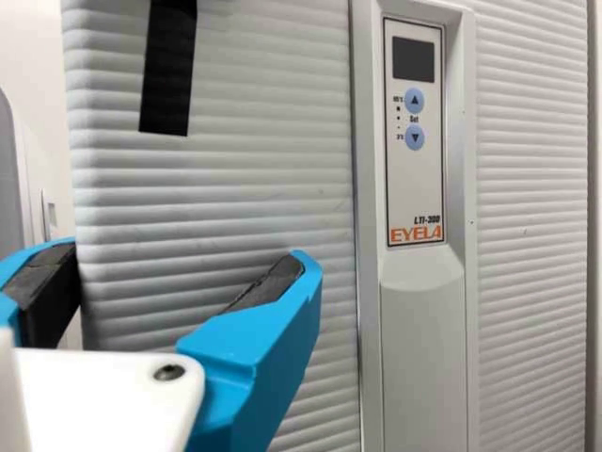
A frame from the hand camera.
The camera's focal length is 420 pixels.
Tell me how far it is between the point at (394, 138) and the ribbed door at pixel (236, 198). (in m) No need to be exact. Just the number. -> 0.03
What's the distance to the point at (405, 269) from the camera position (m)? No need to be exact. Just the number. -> 0.07
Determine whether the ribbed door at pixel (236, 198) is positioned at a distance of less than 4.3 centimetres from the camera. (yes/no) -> no
